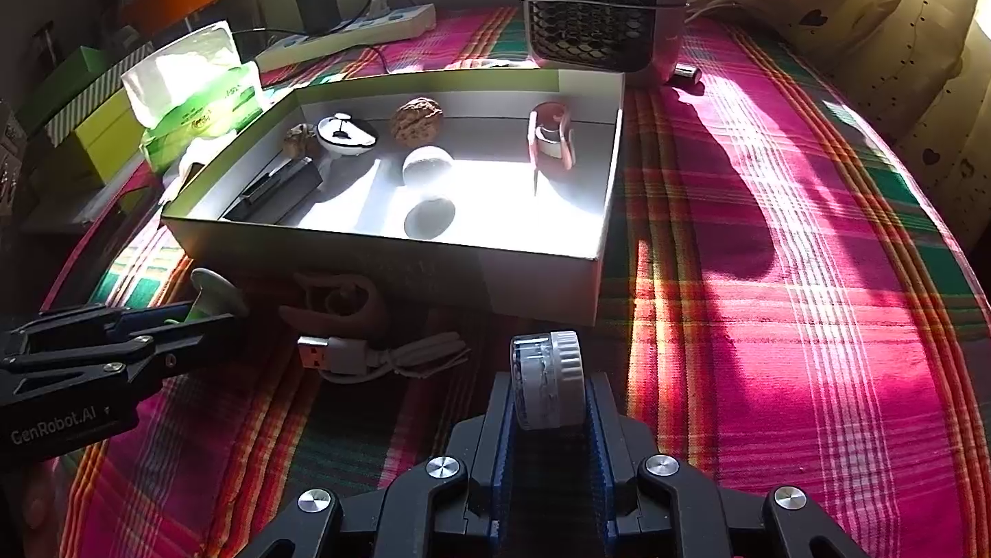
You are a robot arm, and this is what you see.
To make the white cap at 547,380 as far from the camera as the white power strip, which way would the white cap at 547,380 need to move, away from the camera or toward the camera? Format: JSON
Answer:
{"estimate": "away from the camera"}
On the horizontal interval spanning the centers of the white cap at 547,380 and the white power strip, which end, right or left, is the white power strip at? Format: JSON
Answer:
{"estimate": "left"}
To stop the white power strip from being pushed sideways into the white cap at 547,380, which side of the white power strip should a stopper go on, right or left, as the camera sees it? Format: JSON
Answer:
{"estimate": "right"}
